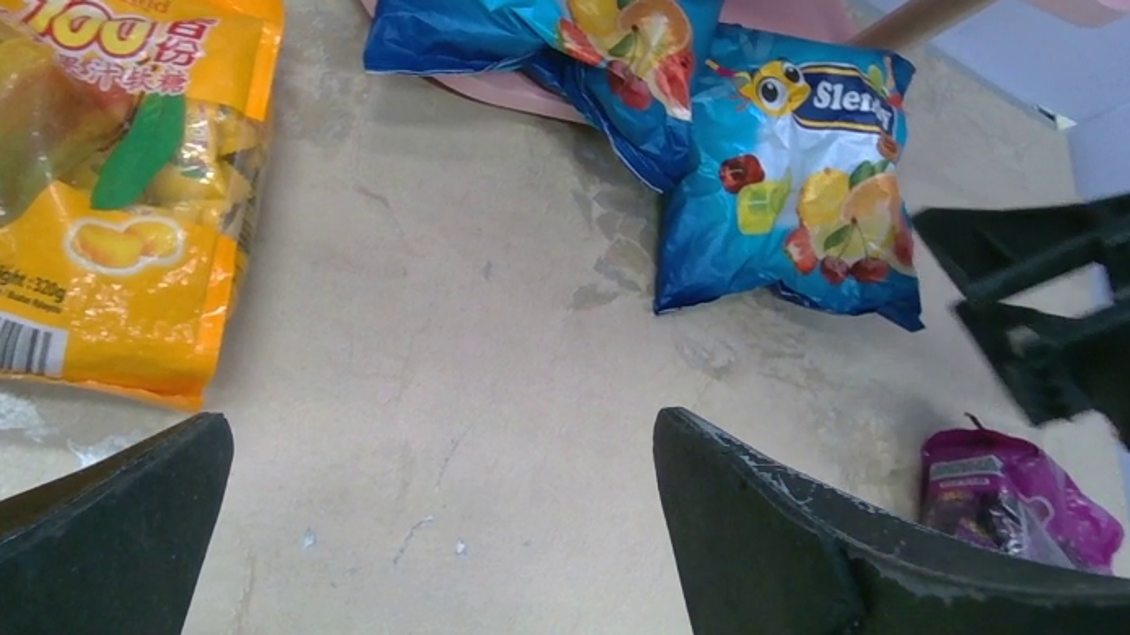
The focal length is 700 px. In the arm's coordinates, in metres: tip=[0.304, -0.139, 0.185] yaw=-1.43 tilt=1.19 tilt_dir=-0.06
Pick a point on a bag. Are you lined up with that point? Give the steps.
Bag: pixel (15, 230)
Spot straight below the gripper: (280, 476)
Offset right in the image ≈ -0.101 m
Offset up in the image ≈ 0.067 m
Image right, in the arm's axes = (cos(yaw), sin(yaw)) = (cos(-1.43), sin(-1.43)) = (0.140, -0.990)
Image up, in the arm's axes = (-sin(yaw), cos(yaw)) = (0.990, 0.140)
Move = offset right · image right + offset up · image up = -0.101 · (0.140, -0.990) + 0.067 · (0.990, 0.140) = (0.052, 0.109) m
New position = tip + move = (0.304, -0.139) + (0.052, 0.109) = (0.356, -0.030) m
Length of the move = √(0.052² + 0.109²) = 0.121 m
Lined up (within 0.02 m)? 0.121 ≥ 0.02, so no
